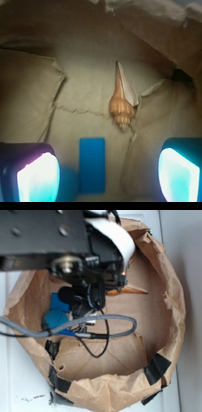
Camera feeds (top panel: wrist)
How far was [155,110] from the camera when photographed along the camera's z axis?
17.4 centimetres

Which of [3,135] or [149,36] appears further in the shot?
[3,135]

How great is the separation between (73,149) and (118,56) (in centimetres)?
13.0

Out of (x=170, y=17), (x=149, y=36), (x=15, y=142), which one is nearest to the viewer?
(x=170, y=17)

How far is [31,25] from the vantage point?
14.8cm

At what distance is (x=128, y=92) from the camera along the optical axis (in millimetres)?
162

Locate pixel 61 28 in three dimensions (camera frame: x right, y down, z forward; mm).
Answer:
(-46, -83, 157)

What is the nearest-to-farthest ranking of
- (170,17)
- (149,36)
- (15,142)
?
(170,17)
(149,36)
(15,142)

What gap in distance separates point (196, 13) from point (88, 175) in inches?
6.83

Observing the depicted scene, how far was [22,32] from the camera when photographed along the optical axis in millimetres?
155

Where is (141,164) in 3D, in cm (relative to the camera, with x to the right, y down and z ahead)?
(5.0, 7.7, 16.5)

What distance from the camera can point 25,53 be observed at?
0.175m

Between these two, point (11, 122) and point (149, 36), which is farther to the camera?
point (11, 122)

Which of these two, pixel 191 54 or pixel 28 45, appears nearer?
pixel 191 54

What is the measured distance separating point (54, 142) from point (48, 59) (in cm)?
10.3

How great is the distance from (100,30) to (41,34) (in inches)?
2.86

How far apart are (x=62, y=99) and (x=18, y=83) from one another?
5.9 cm

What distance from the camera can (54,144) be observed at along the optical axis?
16.6cm

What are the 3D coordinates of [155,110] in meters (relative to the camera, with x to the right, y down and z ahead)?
(0.069, 0.012, 0.174)

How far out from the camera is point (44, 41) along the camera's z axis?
174 millimetres

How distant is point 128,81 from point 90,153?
10.0 cm

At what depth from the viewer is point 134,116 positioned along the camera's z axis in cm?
16.9

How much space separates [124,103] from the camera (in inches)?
6.03
